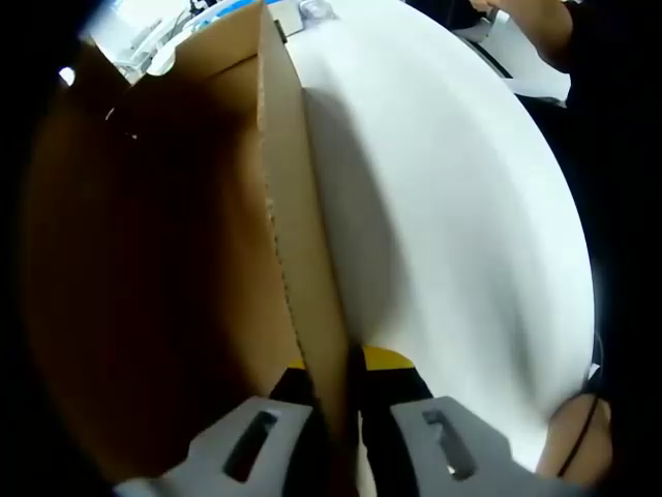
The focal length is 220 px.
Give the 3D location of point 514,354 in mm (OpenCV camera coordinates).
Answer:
(124, 76, 109)

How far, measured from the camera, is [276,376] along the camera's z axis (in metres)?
0.124

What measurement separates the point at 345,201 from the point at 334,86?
0.098 meters

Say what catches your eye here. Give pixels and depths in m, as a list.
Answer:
- white table (455, 207): 0.120 m

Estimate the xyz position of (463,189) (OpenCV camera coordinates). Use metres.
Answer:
(0.076, -0.039, 0.120)

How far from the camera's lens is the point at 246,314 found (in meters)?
0.129

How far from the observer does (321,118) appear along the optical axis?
13.4 centimetres

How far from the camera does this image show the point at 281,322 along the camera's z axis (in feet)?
0.408

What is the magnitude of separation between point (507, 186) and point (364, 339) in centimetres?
14.0

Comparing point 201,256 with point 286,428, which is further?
point 201,256

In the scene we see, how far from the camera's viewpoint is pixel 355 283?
0.412 feet

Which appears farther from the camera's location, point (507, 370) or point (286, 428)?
point (507, 370)

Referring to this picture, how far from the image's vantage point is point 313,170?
0.132 metres

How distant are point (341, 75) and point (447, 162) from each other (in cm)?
10.9

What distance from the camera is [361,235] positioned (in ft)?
0.415

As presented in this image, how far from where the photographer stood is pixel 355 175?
129 millimetres

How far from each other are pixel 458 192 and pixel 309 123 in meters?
0.111

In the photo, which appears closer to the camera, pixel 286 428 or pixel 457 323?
pixel 286 428
